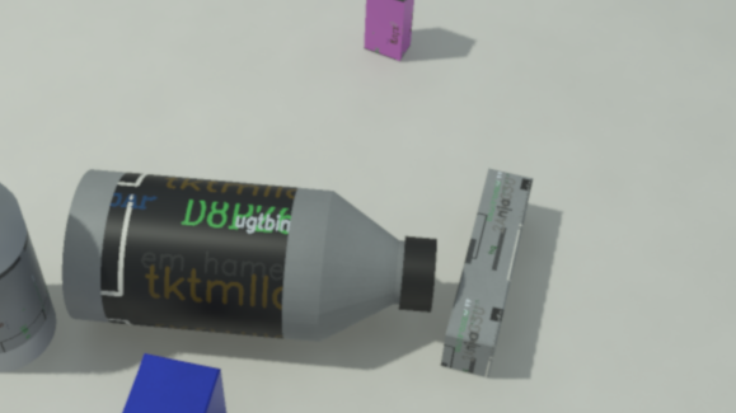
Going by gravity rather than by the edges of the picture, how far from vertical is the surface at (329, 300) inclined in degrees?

24 deg

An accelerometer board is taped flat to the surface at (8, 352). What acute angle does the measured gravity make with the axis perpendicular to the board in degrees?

89 deg

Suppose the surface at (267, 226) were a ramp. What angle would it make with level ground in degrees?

9 deg

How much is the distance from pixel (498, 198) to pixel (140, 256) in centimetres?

16 centimeters

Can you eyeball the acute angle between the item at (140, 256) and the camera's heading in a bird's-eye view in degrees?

88 deg

